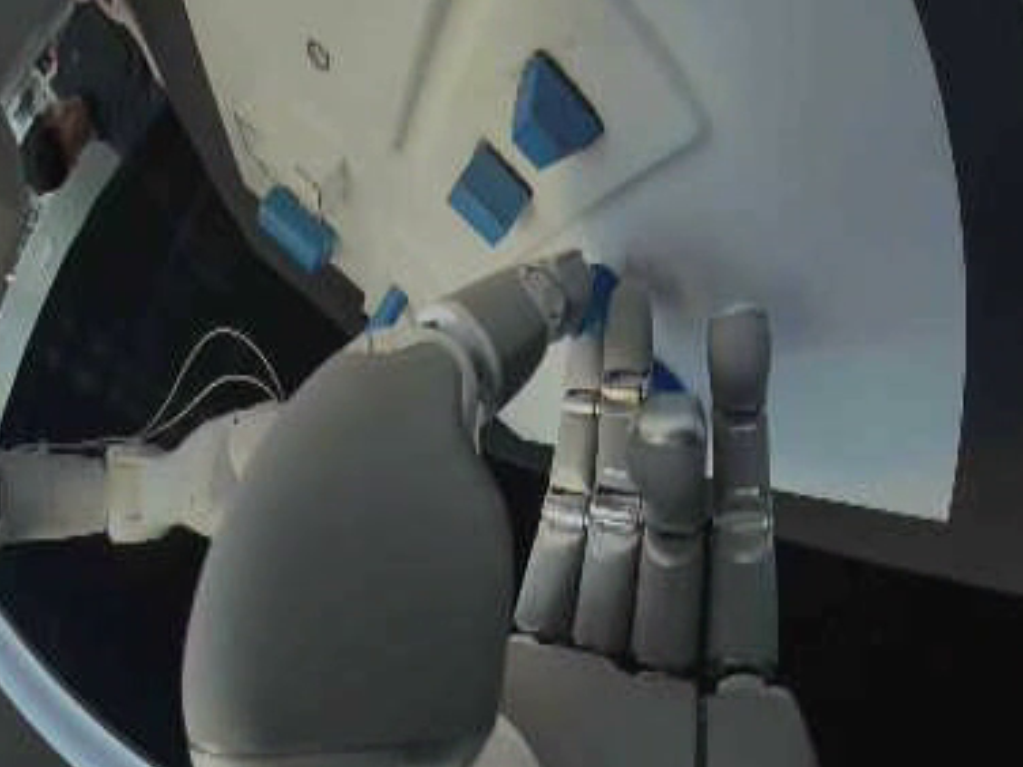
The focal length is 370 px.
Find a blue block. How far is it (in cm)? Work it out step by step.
Pixel: (550, 121)
Opposite edges: (520, 84), (575, 151)
Size in the image = sqrt((575 - 520)^2 + (151 - 84)^2) = 87 px
Real size: about 1.8 cm
Distance = focal length * real size / size in the image = 370 * 1.8 / 87 = 7.7 cm
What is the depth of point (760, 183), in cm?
6.9
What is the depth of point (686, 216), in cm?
9.1
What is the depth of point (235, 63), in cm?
13.3
